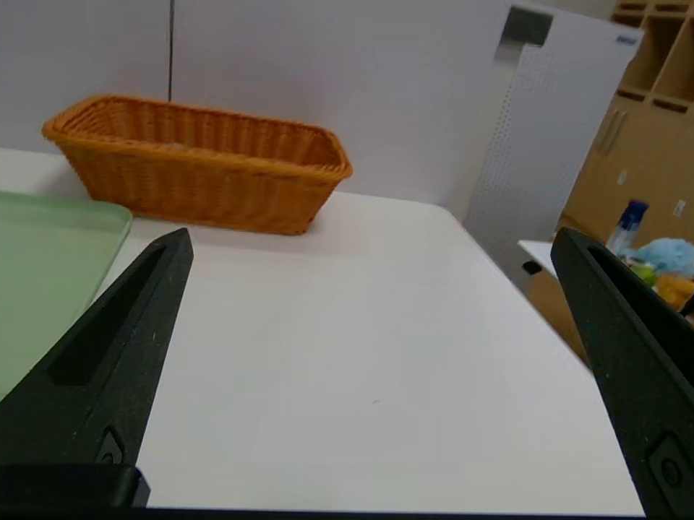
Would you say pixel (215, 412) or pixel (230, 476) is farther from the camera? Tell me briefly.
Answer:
It's pixel (215, 412).
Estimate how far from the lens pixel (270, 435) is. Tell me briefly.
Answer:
It's about 26.4cm away.
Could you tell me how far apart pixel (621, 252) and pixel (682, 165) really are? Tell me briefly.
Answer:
approx 173.5cm
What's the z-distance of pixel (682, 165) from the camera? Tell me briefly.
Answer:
Pixel (682, 165) sits about 257.1cm away.
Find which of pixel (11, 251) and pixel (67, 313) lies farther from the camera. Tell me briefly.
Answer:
Pixel (11, 251) is further.
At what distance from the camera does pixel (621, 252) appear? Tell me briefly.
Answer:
About 128.4cm from the camera.
